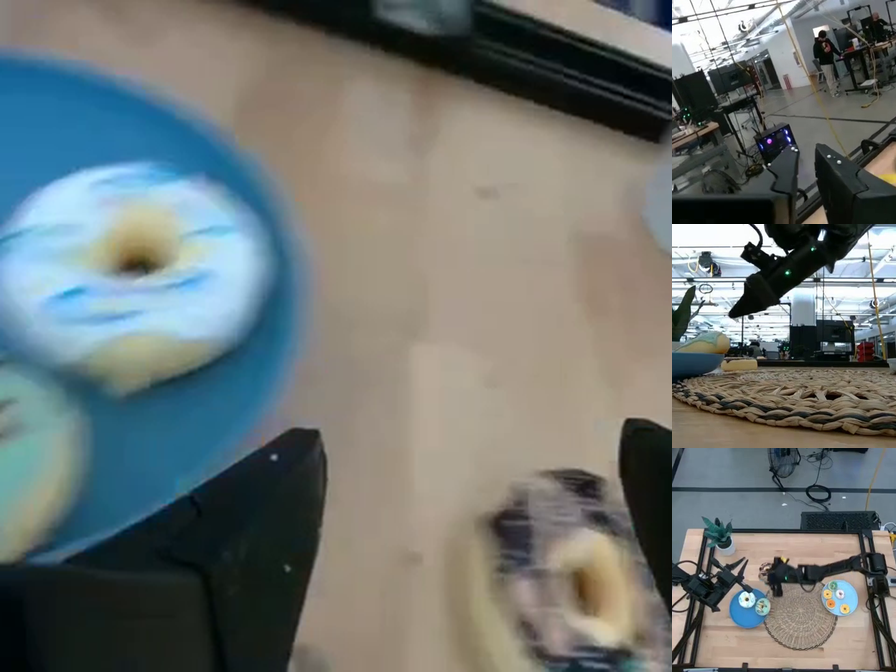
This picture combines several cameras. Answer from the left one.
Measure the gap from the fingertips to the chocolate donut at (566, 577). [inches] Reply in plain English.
The separation between the fingertips and the chocolate donut at (566, 577) measures 3.7 in.
